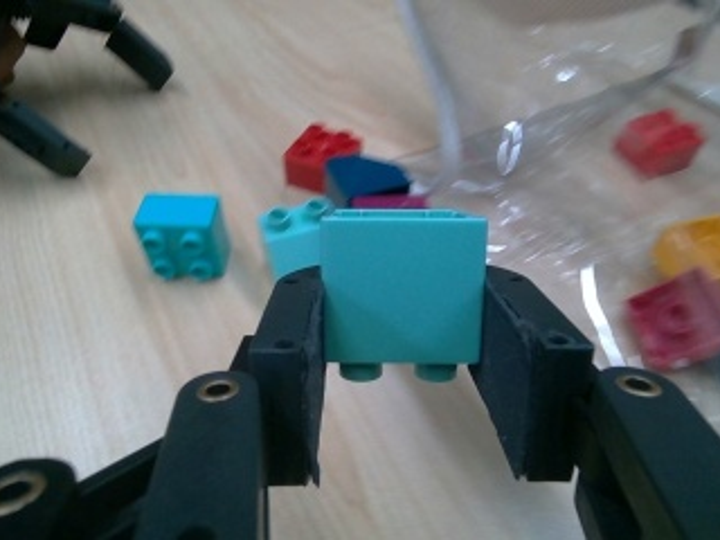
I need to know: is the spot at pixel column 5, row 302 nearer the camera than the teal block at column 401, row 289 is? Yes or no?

no

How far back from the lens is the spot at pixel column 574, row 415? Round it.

around 0.07 m

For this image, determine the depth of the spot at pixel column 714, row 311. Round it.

around 0.19 m

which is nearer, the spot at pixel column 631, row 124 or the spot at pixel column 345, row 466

the spot at pixel column 345, row 466

